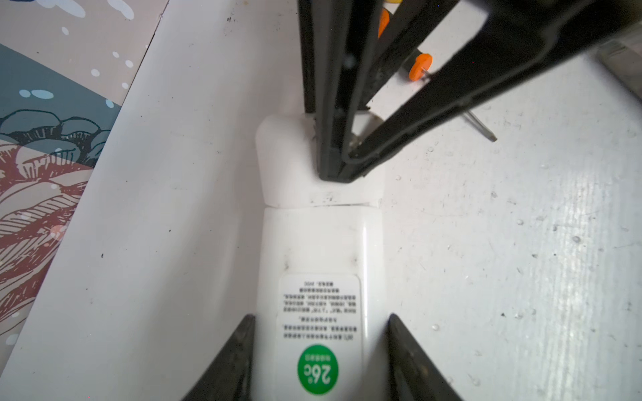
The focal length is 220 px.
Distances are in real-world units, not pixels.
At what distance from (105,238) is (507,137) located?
381 millimetres

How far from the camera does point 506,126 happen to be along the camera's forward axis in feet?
0.532

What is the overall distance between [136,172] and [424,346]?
314mm

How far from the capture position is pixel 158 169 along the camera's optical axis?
0.802ft

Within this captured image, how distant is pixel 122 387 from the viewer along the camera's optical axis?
0.195m

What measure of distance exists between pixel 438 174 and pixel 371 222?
0.101 meters

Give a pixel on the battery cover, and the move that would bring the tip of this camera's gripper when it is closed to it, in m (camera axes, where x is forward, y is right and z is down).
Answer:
(288, 162), offset (0.005, -0.013, -0.064)

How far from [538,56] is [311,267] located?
8.6cm

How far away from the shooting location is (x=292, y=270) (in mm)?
90

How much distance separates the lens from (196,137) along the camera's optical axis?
24.0cm

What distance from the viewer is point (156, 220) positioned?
0.750ft

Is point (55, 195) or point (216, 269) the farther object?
point (55, 195)

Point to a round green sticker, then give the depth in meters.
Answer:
(318, 368), 0.080 meters

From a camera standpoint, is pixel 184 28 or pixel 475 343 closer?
pixel 475 343

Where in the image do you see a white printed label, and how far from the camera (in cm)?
(320, 304), 8.5 cm

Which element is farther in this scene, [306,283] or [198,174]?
[198,174]

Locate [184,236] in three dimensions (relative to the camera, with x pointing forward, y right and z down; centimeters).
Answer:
(21.5, -12.8, 3.7)

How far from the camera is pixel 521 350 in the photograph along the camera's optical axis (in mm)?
132

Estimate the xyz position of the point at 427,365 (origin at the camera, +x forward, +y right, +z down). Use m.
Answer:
(0.067, 0.032, 0.047)

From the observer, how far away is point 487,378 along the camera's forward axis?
0.437ft
